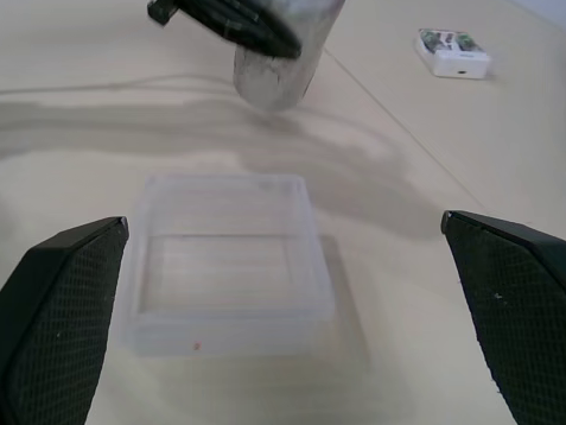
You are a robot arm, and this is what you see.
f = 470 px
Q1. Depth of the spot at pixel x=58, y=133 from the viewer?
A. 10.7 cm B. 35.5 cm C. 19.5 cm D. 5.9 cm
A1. B. 35.5 cm

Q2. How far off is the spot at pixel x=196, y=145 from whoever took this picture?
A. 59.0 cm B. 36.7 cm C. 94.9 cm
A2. B. 36.7 cm

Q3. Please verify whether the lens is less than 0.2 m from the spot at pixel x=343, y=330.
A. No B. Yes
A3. A. No

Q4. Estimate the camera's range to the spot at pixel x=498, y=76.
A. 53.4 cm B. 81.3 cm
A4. A. 53.4 cm

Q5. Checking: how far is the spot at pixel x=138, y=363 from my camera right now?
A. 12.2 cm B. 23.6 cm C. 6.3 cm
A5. B. 23.6 cm

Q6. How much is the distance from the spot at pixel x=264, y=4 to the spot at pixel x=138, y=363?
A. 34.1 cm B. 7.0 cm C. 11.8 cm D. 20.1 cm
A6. D. 20.1 cm

